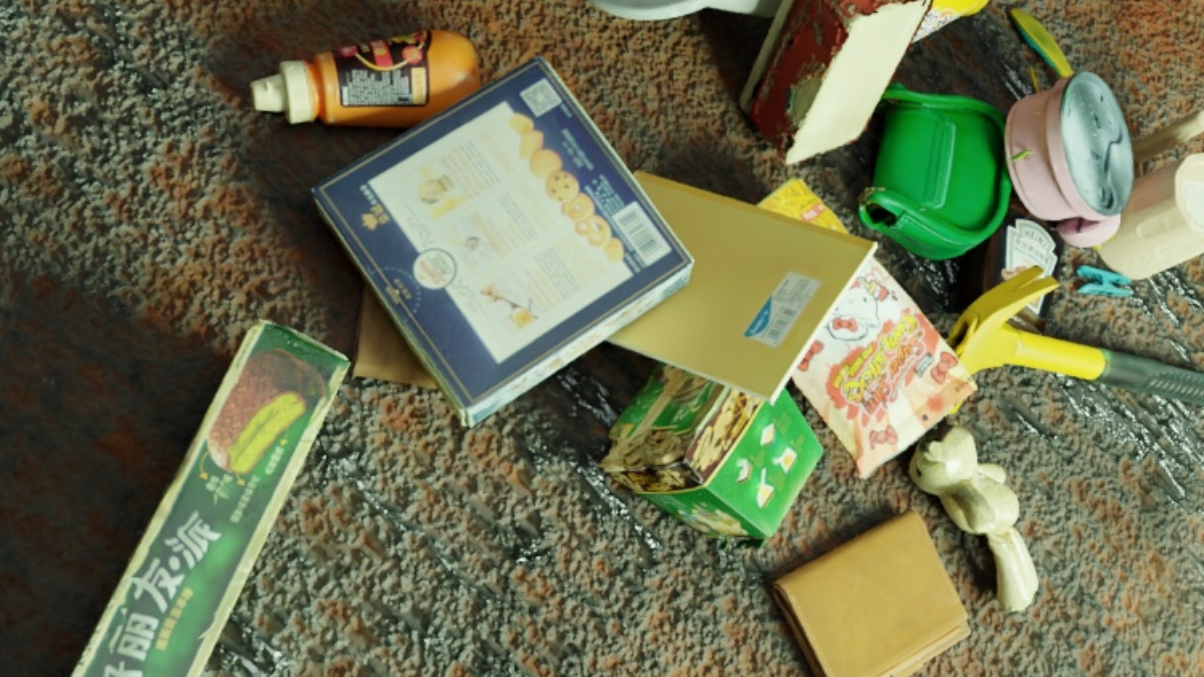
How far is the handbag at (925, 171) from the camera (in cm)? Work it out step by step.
Edge pixels: (956, 95), (920, 257)
Physical size ≈ 13.3 cm
Size in pixels = √((956 - 920)² + (257 - 95)²) = 166 px
Focal length ≈ 1480 px
Distance from the camera = focal length · physical size / size in pixels = 1480 · 13.3 / 166 = 118.6 cm
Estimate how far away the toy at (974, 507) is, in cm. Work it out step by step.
Edge pixels: (920, 445), (1032, 603)
Physical size ≈ 14.8 cm
Size in pixels = √((1032 - 920)² + (603 - 445)²) = 194 px
Distance from the camera = focal length · physical size / size in pixels = 1480 · 14.8 / 194 = 112.9 cm
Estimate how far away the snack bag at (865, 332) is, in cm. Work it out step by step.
Edge pixels: (759, 205), (924, 435)
Physical size ≈ 20.8 cm
Size in pixels = √((924 - 759)² + (435 - 205)²) = 283 px
Distance from the camera = focal length · physical size / size in pixels = 1480 · 20.8 / 283 = 108.8 cm
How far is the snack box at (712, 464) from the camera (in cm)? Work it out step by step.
Edge pixels: (633, 399), (798, 495)
Physical size ≈ 13.2 cm
Size in pixels = √((798 - 633)² + (495 - 399)²) = 191 px
Distance from the camera = focal length · physical size / size in pixels = 1480 · 13.2 / 191 = 102.3 cm
